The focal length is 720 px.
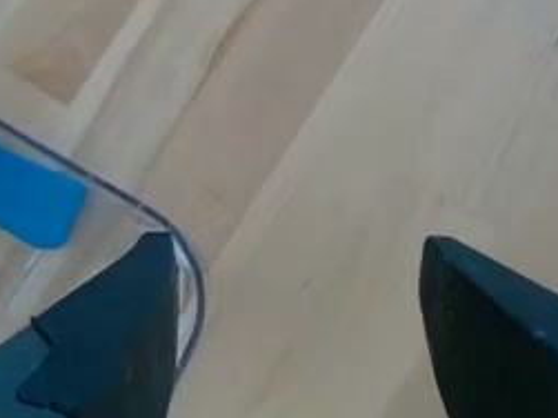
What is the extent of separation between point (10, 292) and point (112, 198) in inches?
2.45

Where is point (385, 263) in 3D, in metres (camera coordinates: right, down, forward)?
(0.046, 0.023, 0.320)

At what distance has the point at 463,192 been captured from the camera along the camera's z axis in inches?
12.68

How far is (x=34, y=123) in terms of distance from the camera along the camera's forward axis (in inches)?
12.82

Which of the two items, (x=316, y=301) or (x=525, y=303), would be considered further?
(x=316, y=301)

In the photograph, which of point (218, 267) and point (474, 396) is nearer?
point (474, 396)

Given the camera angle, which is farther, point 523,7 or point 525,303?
point 523,7

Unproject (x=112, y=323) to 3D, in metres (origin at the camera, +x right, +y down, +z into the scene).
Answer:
(-0.018, 0.012, 0.077)

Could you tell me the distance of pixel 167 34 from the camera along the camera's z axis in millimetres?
327

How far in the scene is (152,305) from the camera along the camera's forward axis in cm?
8.5

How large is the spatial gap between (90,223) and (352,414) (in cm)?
14.2

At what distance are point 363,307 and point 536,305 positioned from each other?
238 mm

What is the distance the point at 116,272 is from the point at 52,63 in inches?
10.31

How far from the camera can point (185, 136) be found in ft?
1.065

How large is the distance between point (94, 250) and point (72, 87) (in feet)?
0.249

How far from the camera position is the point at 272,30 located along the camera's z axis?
1.072ft

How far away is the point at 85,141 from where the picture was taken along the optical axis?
0.325 m

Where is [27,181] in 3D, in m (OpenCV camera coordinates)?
(-0.111, -0.012, 0.310)

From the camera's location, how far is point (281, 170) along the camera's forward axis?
1.060 feet

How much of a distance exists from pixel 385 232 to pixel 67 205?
13.9cm

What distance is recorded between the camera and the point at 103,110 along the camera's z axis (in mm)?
325
